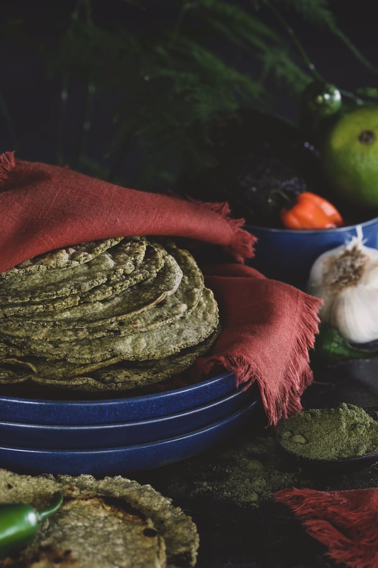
Q1. The orange habanero pepper seen at <310, 213> — depth?
A1. 65.7 cm

